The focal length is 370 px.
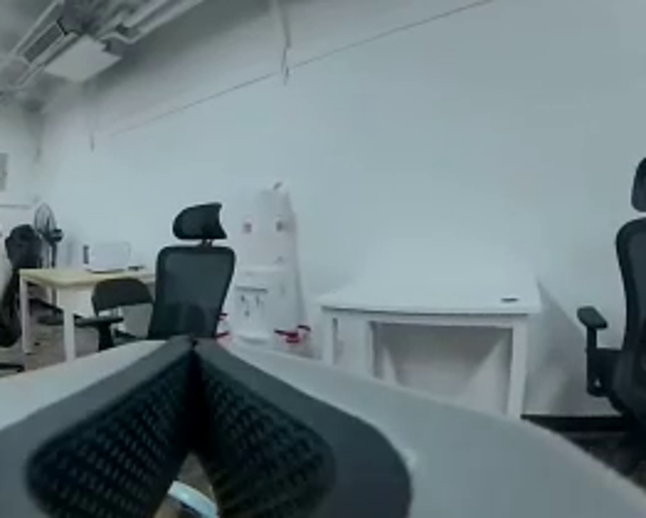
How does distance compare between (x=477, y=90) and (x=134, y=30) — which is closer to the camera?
(x=477, y=90)

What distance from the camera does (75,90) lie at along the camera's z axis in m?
3.48

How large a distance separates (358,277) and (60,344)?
266.3 centimetres

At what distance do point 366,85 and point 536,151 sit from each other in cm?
92.9

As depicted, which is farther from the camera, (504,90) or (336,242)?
(336,242)

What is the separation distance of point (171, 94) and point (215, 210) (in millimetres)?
1724

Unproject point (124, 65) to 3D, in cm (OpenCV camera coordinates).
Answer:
(-191.0, -190.6, 297.3)

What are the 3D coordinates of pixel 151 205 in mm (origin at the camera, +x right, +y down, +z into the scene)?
(-1427, -412, 2892)

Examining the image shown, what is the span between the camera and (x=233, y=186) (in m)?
2.47

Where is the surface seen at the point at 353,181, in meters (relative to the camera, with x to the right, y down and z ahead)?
(0.179, -0.419, 2.080)

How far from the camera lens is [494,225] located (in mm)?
1792

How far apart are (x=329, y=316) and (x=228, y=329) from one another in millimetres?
935

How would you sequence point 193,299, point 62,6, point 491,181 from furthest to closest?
point 62,6 → point 491,181 → point 193,299

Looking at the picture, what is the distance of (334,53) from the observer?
6.646ft

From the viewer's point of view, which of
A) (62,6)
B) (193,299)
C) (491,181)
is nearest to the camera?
(193,299)

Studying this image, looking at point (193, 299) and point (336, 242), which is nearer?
point (193, 299)

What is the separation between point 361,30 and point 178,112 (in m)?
1.58

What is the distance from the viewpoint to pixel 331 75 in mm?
2050

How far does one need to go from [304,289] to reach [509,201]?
119.3 cm

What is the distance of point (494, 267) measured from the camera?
181.3 cm

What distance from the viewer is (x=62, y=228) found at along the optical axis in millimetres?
3722

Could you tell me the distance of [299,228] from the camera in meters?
2.27

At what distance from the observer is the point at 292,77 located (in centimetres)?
217.2
